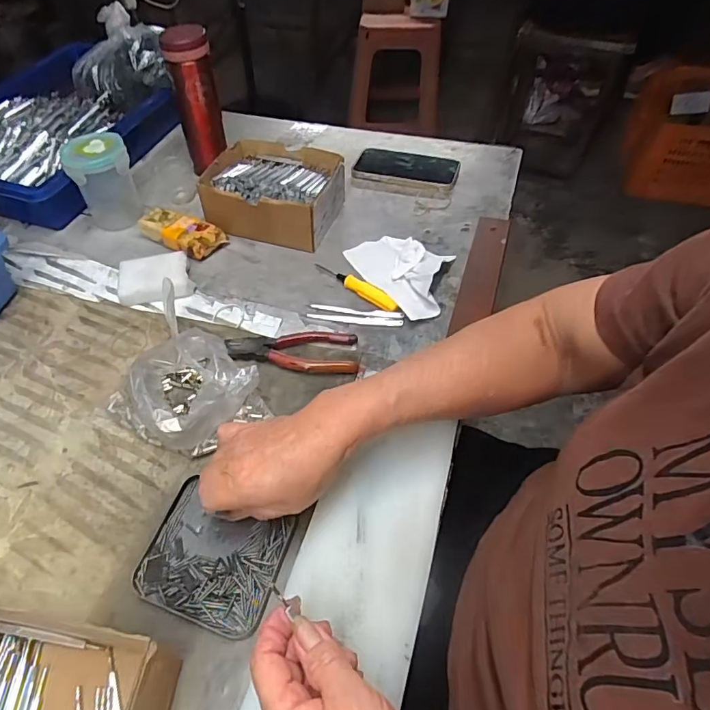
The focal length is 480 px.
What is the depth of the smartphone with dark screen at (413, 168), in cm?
70.8
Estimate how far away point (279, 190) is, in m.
0.610
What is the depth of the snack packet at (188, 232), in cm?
62.3
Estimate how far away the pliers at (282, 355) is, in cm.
49.8
